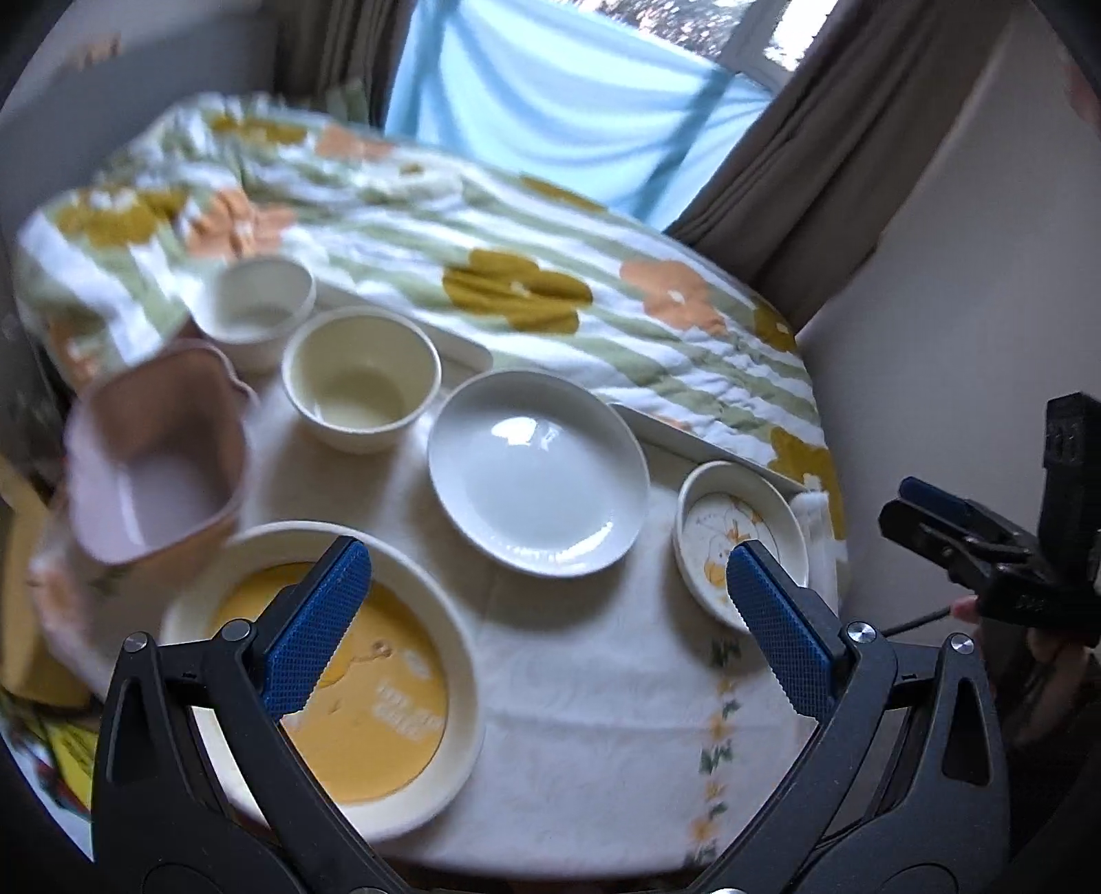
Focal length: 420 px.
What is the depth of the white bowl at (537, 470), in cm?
34.8
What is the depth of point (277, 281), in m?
0.315
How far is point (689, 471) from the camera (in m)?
0.422
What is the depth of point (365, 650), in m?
0.221
